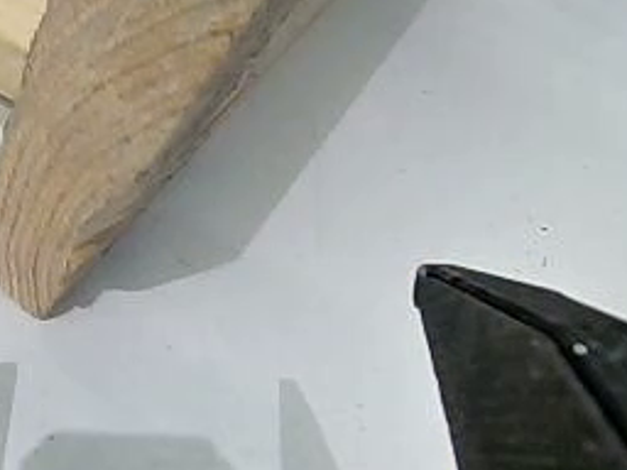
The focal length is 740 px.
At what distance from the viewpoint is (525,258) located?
238 millimetres

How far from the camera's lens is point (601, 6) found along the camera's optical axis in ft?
1.12

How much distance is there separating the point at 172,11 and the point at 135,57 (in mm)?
11

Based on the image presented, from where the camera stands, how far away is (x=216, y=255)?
0.602 feet

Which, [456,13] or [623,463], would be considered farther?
[456,13]

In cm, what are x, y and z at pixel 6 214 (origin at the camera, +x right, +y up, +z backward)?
(-6.1, 0.4, -13.9)

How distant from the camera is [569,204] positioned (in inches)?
10.28

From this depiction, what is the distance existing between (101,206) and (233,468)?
0.07m

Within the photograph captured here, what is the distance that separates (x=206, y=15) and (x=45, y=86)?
3.7 cm

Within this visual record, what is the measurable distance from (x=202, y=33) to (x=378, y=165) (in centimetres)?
13.4

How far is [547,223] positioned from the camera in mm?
251

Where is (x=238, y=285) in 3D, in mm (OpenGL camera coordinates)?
(-19, -12, -182)

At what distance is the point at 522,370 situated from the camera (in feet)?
0.26

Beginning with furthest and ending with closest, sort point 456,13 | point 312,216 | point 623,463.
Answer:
point 456,13 > point 312,216 > point 623,463

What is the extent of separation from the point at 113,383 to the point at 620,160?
0.21 meters

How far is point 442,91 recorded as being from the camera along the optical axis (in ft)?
0.86

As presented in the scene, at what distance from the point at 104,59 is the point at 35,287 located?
0.06 metres

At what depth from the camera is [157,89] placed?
0.350 feet

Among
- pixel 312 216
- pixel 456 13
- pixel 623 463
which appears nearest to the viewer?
pixel 623 463

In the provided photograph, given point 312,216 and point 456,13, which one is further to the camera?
point 456,13

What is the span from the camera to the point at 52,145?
12.4 cm

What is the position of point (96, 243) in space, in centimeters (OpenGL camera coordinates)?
(-4.1, -0.2, -13.5)
